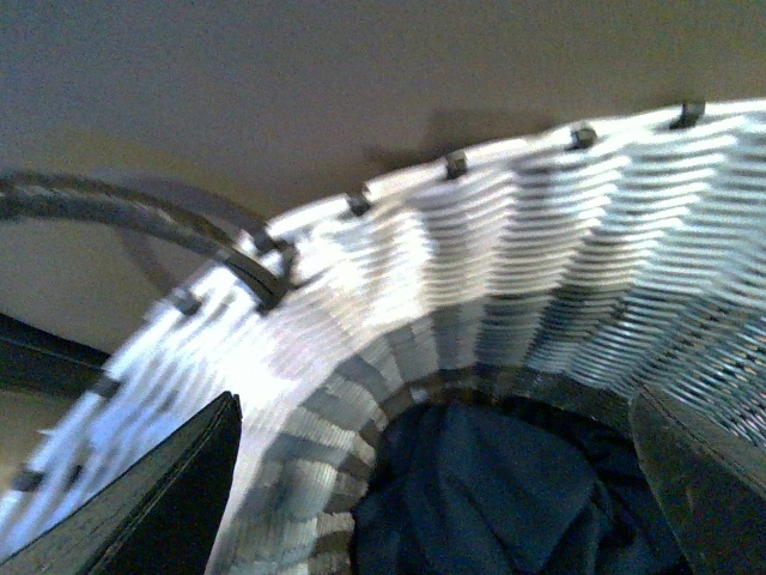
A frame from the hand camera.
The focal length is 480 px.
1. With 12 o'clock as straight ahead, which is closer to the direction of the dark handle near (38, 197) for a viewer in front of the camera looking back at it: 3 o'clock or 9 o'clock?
3 o'clock
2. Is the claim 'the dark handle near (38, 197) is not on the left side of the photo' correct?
No
